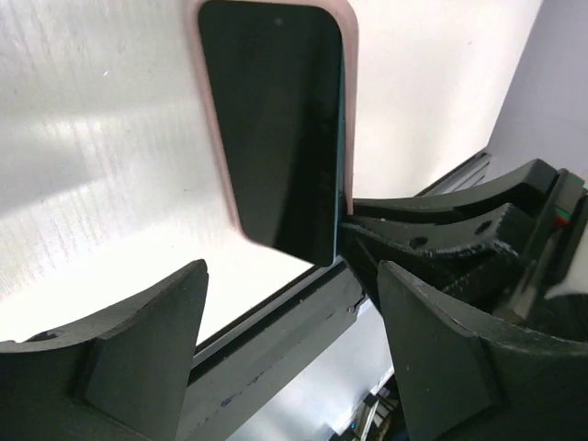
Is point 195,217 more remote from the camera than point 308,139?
Yes.
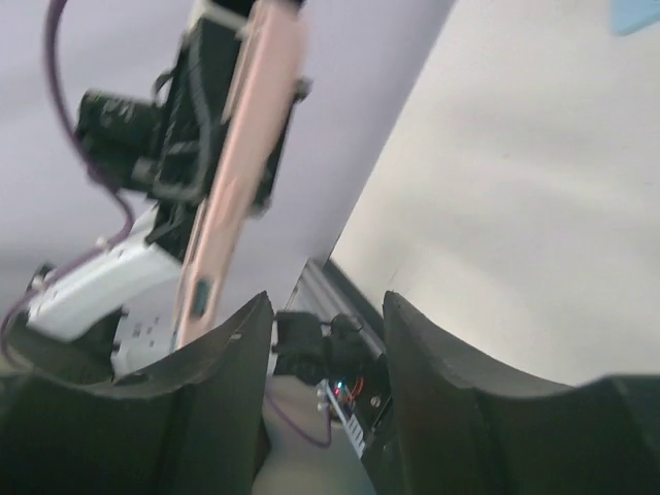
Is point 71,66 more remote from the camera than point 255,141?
Yes.
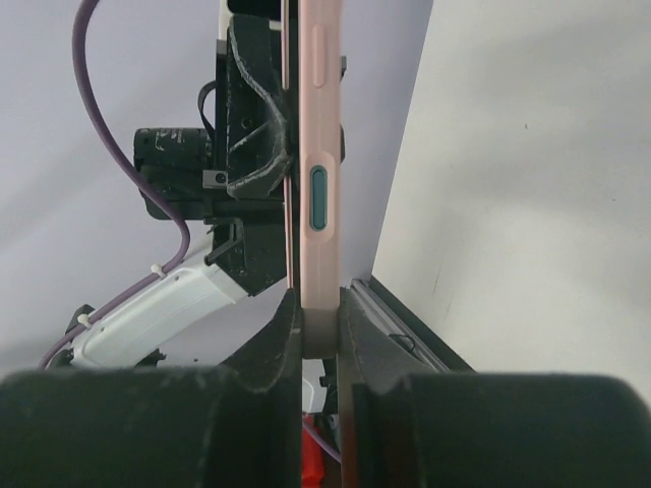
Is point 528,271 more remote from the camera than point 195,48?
No.
